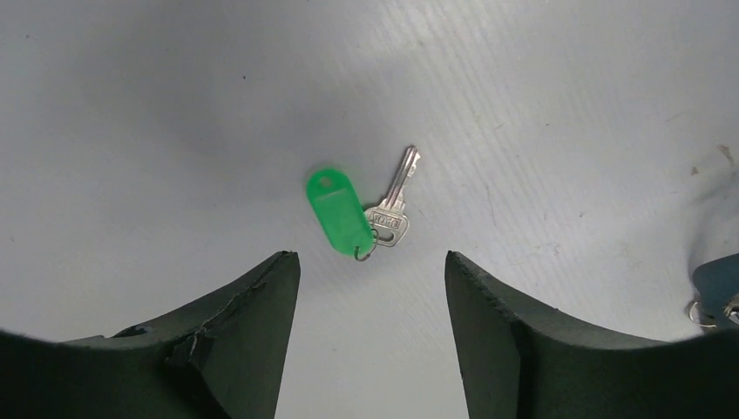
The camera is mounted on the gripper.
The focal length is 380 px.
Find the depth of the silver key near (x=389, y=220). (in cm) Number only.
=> 19.3
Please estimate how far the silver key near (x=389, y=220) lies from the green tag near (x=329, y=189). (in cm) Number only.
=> 3.4
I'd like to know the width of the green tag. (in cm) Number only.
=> 2.2
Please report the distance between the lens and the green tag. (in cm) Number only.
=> 18.1
